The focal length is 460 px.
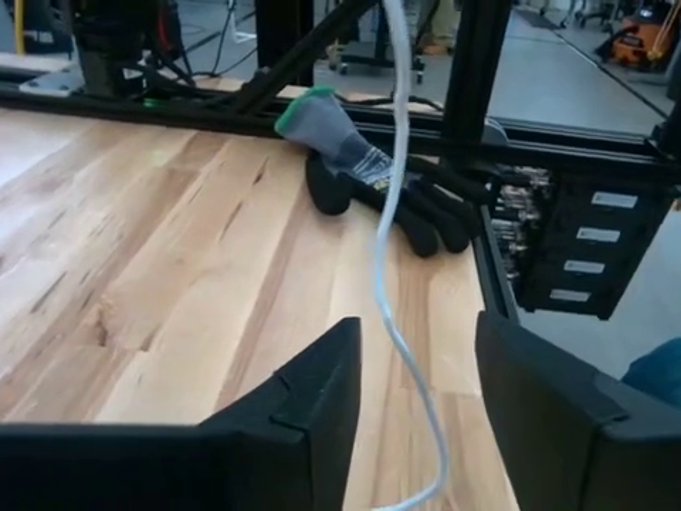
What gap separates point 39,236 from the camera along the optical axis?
1.041 ft

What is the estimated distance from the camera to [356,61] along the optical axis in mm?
3240

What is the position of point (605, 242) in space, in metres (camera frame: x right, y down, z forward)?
(0.289, -0.015, 0.480)

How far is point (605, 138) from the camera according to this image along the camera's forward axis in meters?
0.49

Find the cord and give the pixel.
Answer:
(380, 270)

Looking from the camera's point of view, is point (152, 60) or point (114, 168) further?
point (152, 60)

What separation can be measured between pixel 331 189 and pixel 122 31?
27.3cm

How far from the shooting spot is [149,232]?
1.076 ft

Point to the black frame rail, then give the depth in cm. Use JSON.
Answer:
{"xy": [569, 142], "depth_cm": 48.8}

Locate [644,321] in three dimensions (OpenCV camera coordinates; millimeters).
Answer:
(940, 204, 1341)

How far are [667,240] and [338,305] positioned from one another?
1965mm

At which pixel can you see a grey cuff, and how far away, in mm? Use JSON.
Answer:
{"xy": [378, 176], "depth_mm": 390}

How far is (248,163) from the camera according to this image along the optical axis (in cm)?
42.4

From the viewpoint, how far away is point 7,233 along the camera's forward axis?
12.52 inches

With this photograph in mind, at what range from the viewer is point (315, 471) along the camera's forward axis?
6.7 cm

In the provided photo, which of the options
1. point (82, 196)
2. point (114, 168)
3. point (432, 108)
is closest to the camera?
point (82, 196)

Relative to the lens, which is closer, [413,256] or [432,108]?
[413,256]

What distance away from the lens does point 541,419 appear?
0.232 feet

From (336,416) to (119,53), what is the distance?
19.64 inches

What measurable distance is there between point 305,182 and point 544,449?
34.8 cm
